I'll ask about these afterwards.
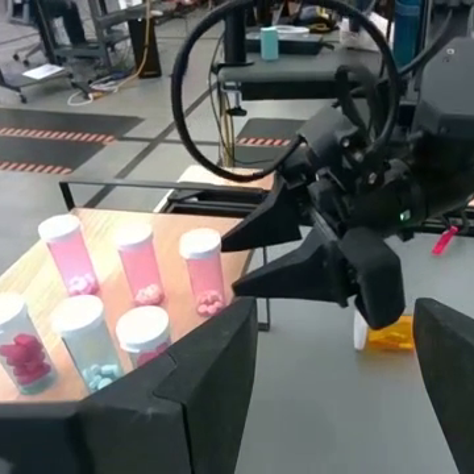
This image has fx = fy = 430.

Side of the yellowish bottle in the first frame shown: right.
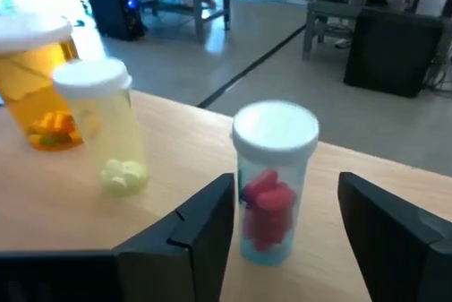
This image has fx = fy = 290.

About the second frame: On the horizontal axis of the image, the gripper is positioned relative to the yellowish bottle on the right.
